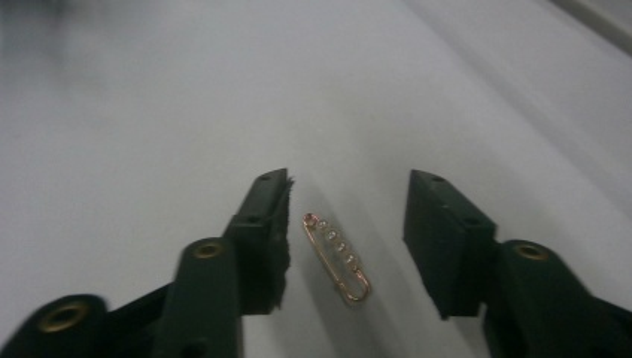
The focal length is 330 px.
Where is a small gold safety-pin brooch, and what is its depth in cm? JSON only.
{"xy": [336, 258], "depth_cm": 12.5}
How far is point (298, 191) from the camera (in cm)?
13.9
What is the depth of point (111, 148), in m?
0.157
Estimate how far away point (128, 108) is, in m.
0.169
